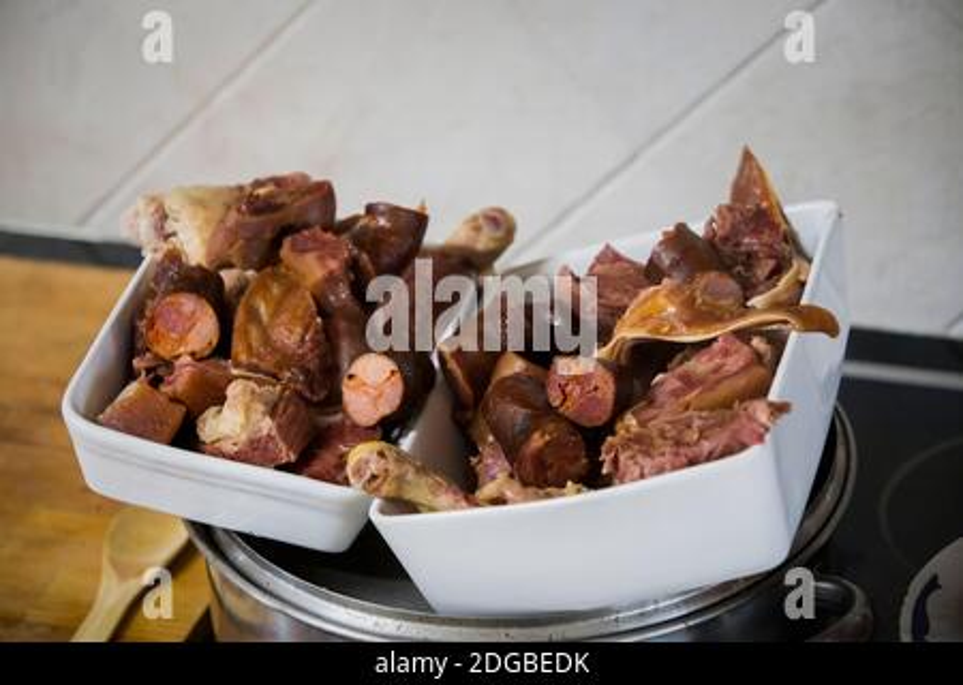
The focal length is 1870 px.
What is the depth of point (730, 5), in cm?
106.3
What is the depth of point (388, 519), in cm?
78.6
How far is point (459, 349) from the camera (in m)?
0.876
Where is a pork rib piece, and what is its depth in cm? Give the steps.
Position in the image: (688, 439)
Opposite edges: (602, 463), (788, 409)
Size in pixels = sqrt((788 - 602)**2 + (463 - 409)**2) = 194 px
True size ~ 7.9 cm
Depth = focal length * true size / size in pixels = 1870 * 7.9 / 194 = 76.1 cm
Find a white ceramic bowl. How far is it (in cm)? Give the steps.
Position in the image: (649, 510)
Opposite edges: (431, 604), (837, 377)
Size in pixels = sqrt((837 - 431)**2 + (604 - 377)**2) = 465 px
True size ~ 19.3 cm
Depth = focal length * true size / size in pixels = 1870 * 19.3 / 465 = 77.6 cm
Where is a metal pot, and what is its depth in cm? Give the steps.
Position in the image: (401, 615)
Opposite edges: (215, 602), (850, 583)
Size in pixels = sqrt((850 - 215)**2 + (602 - 583)**2) = 635 px
True size ~ 28.6 cm
Depth = focal length * true size / size in pixels = 1870 * 28.6 / 635 = 84.2 cm
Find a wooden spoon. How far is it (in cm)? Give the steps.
Position in the image: (129, 566)
Opposite edges: (84, 641), (159, 514)
Size in pixels = sqrt((159 - 84)**2 + (641 - 514)**2) = 147 px
True size ~ 7.8 cm
Depth = focal length * true size / size in pixels = 1870 * 7.8 / 147 = 99.2 cm
